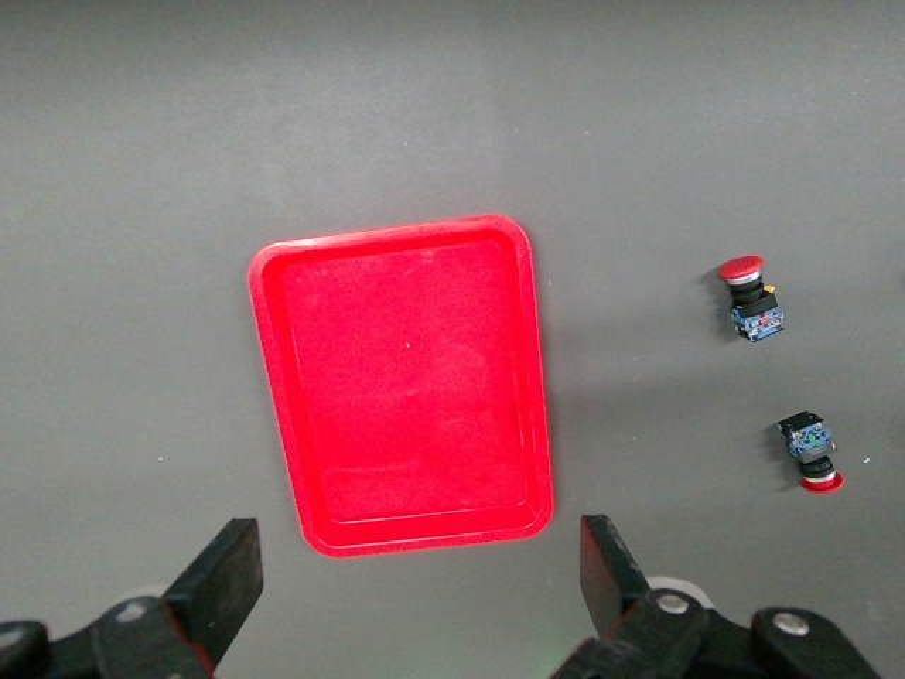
Does the red-capped button located at (740, 268) fall inside the left half of the frame?
A. no B. yes
Answer: A
Should a rope on the red-capped button located at (740, 268) be pulled rightwards to centre it in the frame?
A. yes B. no
Answer: B
